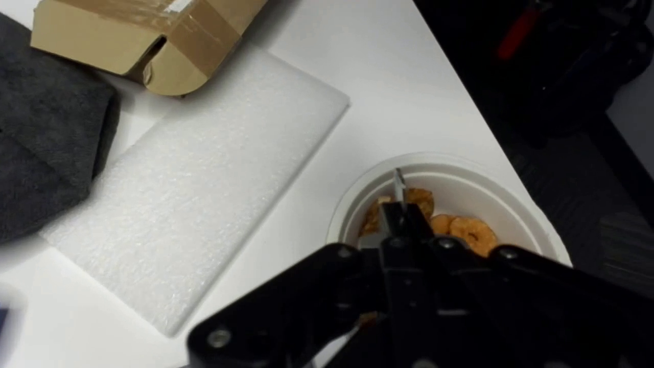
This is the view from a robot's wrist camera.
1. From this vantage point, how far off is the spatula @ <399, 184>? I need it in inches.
8.7
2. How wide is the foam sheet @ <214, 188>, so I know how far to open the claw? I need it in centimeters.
11.4
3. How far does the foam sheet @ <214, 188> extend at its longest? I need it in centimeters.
23.1
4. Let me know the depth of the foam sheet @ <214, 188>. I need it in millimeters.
282
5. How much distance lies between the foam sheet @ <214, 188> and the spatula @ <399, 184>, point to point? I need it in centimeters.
14.2
